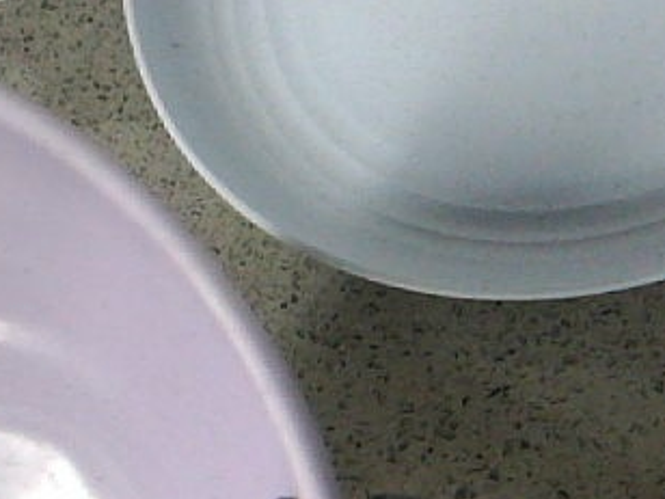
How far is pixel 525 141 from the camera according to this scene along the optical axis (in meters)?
0.257

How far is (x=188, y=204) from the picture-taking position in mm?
291

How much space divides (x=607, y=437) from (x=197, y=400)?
124 millimetres

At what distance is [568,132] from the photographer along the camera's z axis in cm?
25.4

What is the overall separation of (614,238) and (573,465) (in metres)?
0.051

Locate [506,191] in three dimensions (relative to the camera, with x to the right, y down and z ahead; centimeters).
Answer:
(4.2, -1.4, 25.3)

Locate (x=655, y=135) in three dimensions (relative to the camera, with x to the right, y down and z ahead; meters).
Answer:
(0.075, -0.026, 0.246)

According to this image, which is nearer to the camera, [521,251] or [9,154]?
[9,154]

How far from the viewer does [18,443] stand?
158 mm

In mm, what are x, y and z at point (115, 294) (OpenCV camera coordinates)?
(-28, 6, 138)

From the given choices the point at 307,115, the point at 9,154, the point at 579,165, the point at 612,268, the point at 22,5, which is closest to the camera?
the point at 9,154

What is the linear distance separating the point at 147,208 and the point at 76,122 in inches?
8.17

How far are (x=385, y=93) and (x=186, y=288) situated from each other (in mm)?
155

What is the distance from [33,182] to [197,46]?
0.161 m

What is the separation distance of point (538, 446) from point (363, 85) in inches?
4.04

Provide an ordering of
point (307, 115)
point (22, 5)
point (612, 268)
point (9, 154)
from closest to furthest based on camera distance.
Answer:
point (9, 154)
point (612, 268)
point (307, 115)
point (22, 5)

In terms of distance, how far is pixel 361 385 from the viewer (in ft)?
0.837

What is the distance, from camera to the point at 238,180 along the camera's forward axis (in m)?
0.255

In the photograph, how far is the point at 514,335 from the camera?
0.811ft

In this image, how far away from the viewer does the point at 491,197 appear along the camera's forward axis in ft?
0.832

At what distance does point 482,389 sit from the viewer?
0.245 metres

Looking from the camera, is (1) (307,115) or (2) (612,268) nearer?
(2) (612,268)

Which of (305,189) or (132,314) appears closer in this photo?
(132,314)
